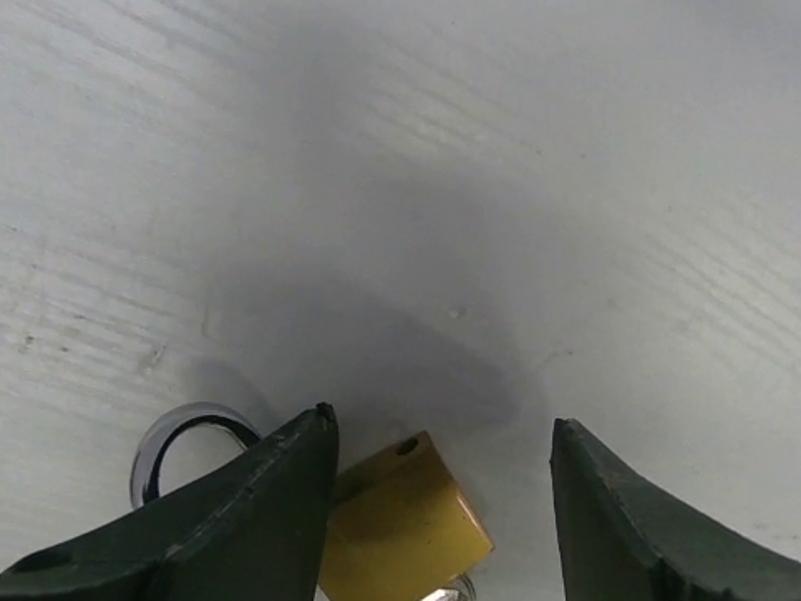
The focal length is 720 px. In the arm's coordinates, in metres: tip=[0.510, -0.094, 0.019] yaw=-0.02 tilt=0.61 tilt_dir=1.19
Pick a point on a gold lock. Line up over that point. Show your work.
Gold lock: pixel (408, 538)
Going straight down, the gripper lands at: (434, 415)
Offset right in the picture ≈ -0.008 m
Offset up in the picture ≈ -0.022 m
Picture right, in the arm's axes = (cos(yaw), sin(yaw)) = (cos(-0.02), sin(-0.02)) = (1.000, -0.020)
Picture up, in the arm's axes = (-sin(yaw), cos(yaw)) = (0.020, 1.000)
Move = offset right * picture right + offset up * picture up = -0.008 * (1.000, -0.020) + (-0.022) * (0.020, 1.000) = (-0.008, -0.022) m
Target = tip + move = (0.510, -0.094) + (-0.008, -0.022) = (0.502, -0.116) m
Length of the move = sqrt((-0.008)^2 + (-0.022)^2) = 0.023 m
Lined up already (within 0.02 m)? 0.023 >= 0.02, so no
